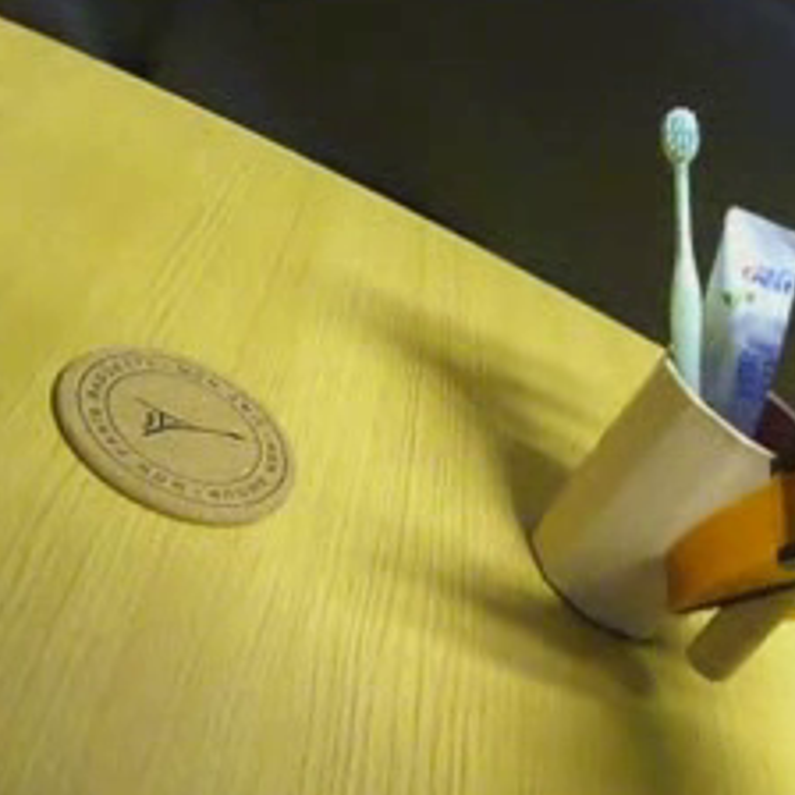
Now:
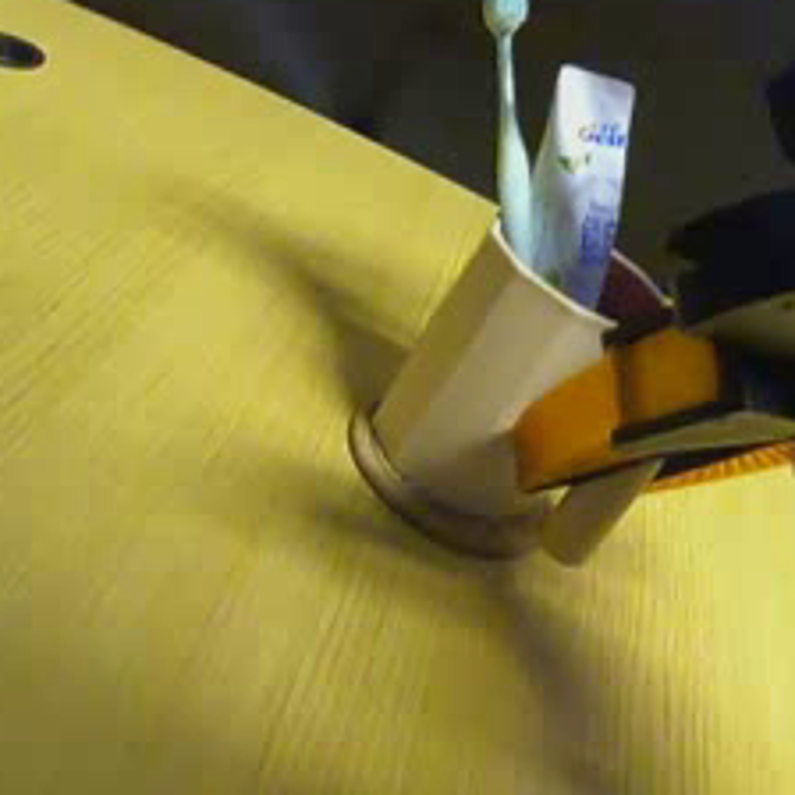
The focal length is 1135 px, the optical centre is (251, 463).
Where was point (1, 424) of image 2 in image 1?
out of view
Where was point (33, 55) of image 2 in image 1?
out of view
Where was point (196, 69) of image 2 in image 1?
out of view
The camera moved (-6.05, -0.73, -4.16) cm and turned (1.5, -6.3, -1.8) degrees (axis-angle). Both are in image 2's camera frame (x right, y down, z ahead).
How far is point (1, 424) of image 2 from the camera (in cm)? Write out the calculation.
Same point in image 1: out of view, so can't triangulate
Depth by eye ≈ 35.7 cm
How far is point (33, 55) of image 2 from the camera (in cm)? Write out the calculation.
Same point in image 1: out of view, so can't triangulate
Depth by eye ≈ 59.8 cm
